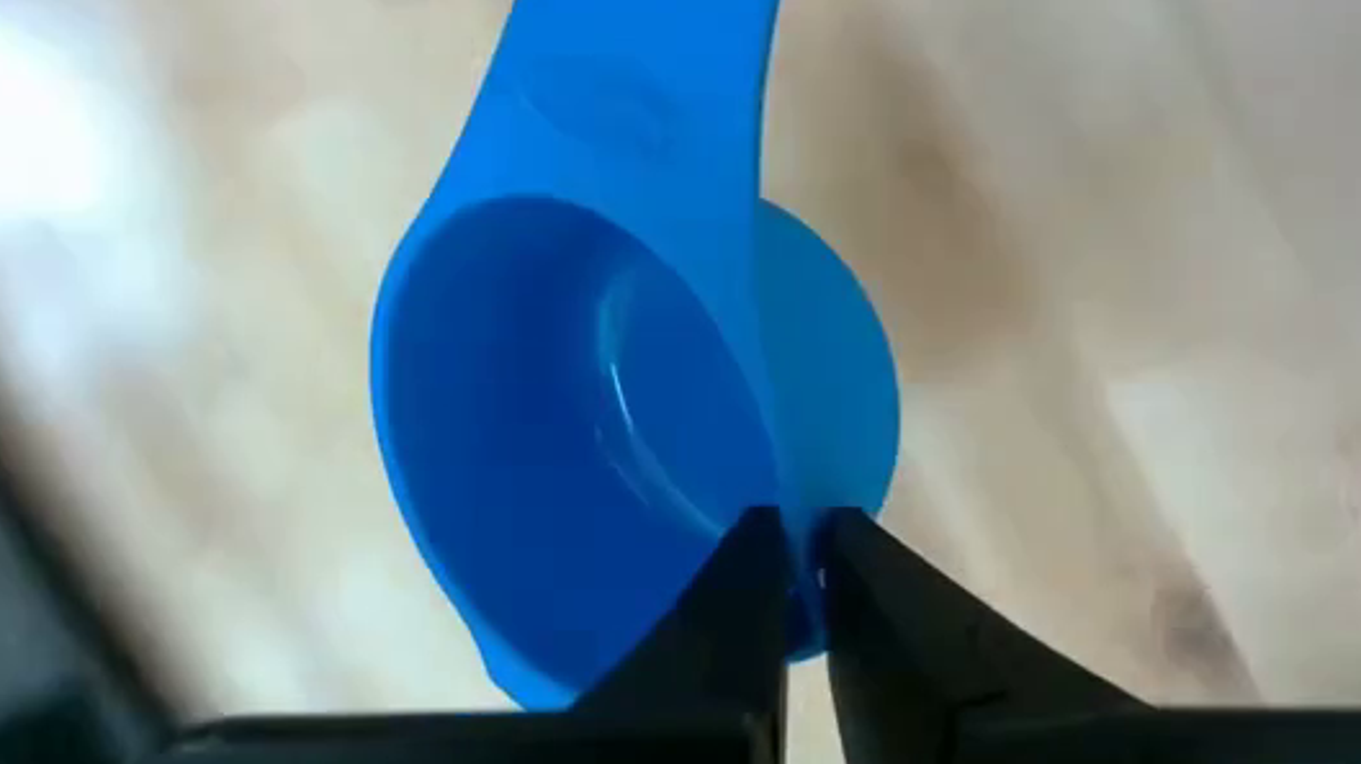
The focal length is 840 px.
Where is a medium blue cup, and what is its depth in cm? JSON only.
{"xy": [634, 369], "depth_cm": 14.3}
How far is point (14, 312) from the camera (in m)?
0.355
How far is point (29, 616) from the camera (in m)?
0.363
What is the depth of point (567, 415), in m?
0.144
